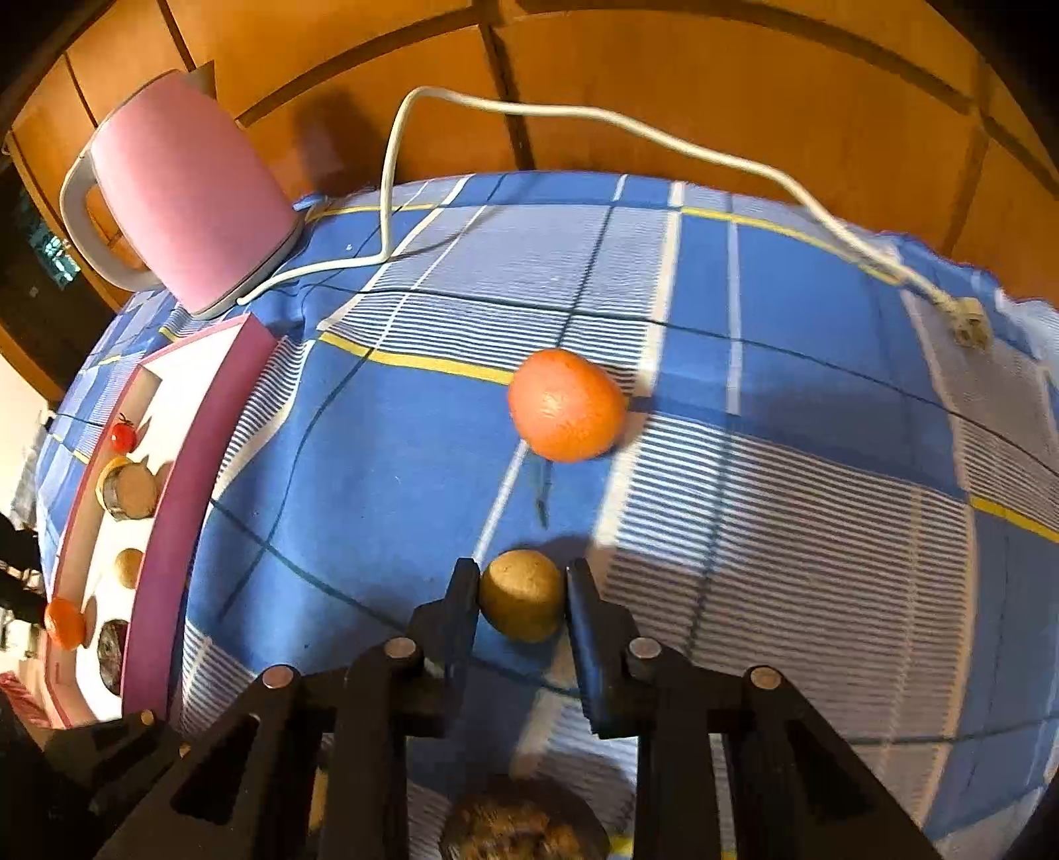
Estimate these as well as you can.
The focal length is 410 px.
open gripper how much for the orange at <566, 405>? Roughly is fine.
4 centimeters
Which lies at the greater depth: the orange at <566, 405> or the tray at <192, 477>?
the tray
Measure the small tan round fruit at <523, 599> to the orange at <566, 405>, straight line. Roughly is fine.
6 centimeters
